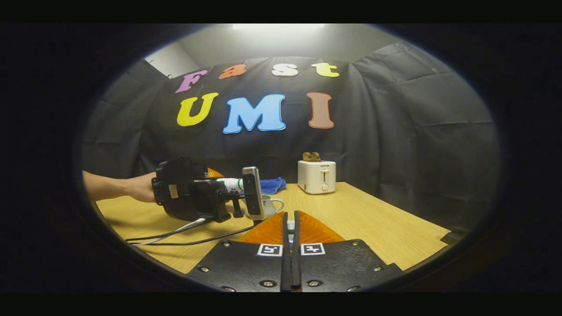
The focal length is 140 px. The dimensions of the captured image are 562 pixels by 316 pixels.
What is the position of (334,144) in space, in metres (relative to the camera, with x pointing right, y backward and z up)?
(0.297, -0.746, 0.115)

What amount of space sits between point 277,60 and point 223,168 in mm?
1006

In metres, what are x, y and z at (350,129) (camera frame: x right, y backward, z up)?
(0.392, -0.715, 0.212)

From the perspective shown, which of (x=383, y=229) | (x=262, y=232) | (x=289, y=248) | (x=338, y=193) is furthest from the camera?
(x=338, y=193)

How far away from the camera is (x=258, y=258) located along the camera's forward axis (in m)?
0.056

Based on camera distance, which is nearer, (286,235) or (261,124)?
(286,235)

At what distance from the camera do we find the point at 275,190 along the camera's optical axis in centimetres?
58.0

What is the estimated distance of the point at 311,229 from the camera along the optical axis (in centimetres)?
9.7

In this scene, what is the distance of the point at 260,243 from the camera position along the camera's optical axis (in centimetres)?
7.8

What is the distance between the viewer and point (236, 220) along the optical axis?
0.312m

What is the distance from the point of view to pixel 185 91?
0.775 m

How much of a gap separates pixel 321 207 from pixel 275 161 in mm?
433

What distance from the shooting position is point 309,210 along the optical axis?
37.5cm

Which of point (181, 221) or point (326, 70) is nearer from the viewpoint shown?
point (181, 221)

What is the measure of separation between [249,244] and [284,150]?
698 millimetres

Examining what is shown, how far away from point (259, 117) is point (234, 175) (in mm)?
412

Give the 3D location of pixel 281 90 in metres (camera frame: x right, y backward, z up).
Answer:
(-0.005, -0.768, 0.514)

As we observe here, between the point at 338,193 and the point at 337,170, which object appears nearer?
the point at 338,193

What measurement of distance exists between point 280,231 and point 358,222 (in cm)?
25.9

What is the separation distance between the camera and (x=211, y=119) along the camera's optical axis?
0.769m

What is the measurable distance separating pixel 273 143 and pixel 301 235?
2.268ft

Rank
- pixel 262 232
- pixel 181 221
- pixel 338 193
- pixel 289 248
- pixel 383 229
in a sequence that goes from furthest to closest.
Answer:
1. pixel 338 193
2. pixel 181 221
3. pixel 383 229
4. pixel 262 232
5. pixel 289 248

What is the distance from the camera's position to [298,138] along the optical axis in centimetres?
74.9
